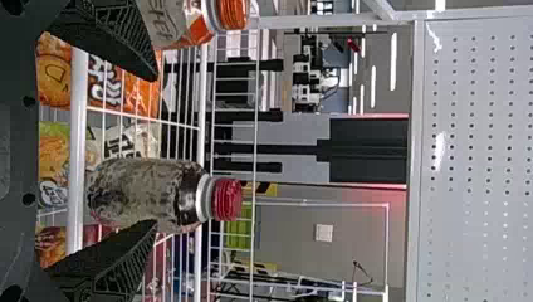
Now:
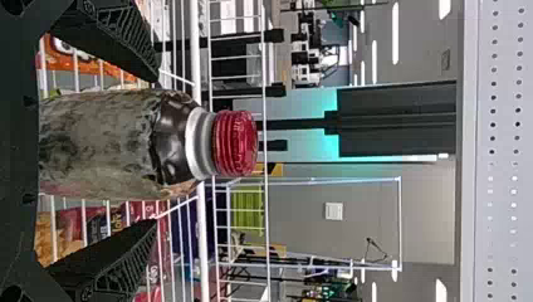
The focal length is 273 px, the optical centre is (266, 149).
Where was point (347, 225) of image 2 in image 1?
[336, 248]
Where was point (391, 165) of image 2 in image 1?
[382, 191]
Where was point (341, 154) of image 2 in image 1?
[331, 179]
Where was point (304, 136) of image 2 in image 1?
[298, 161]
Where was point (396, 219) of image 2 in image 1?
[384, 244]
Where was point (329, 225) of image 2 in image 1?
[319, 247]
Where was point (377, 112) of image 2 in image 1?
[366, 143]
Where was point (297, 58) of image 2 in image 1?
[298, 78]
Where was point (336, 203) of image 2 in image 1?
[326, 225]
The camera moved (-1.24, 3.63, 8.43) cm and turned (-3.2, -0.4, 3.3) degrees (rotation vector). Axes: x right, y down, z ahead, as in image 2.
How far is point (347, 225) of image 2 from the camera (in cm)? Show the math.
In image 1: (336, 248)
Lens distortion: small
Without the rotation = (336, 248) rotated by (3.2, 0.4, -3.3) degrees = (342, 227)
Parallax in x = 342 - 347 = -5 px, too small to triangulate
Depth by eye: about 193.9 cm
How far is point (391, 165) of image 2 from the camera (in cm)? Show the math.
In image 1: (382, 191)
Lens distortion: small
Without the rotation = (382, 191) rotated by (3.2, 0.4, -3.3) degrees = (385, 169)
Parallax in x = 385 - 391 = -6 px, too small to triangulate
Depth by eye: about 189.6 cm
